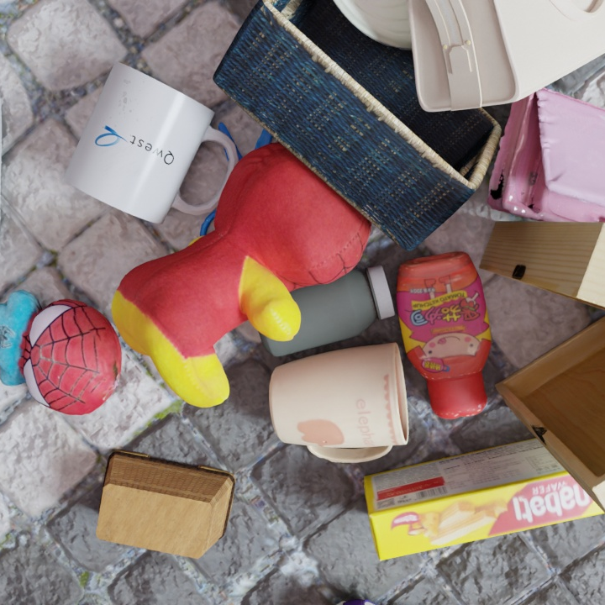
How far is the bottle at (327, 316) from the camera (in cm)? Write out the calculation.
Endpoints: (262, 336), (390, 291)
Actual size: about 11.1 cm
Apparent size = sqrt((390 - 262)^2 + (336 - 291)^2) = 136 px
Focal length: about 770 px
Depth = focal length * actual size / apparent size = 770 * 11.1 / 136 = 62.8 cm
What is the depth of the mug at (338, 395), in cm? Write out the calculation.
Endpoints: (269, 402), (407, 402)
Actual size: about 11.4 cm
Apparent size = 407 - 269 = 138 px
Depth = focal length * actual size / apparent size = 770 * 11.4 / 138 = 63.6 cm
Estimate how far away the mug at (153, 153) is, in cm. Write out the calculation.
Endpoints: (88, 120), (223, 187)
Actual size: about 11.8 cm
Apparent size = sqrt((223 - 88)^2 + (187 - 120)^2) = 151 px
Depth = focal length * actual size / apparent size = 770 * 11.8 / 151 = 60.2 cm
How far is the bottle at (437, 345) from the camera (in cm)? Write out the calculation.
Endpoints: (433, 255), (465, 417)
Actual size: about 13.7 cm
Apparent size = sqrt((465 - 433)^2 + (417 - 255)^2) = 165 px
Depth = focal length * actual size / apparent size = 770 * 13.7 / 165 = 63.9 cm
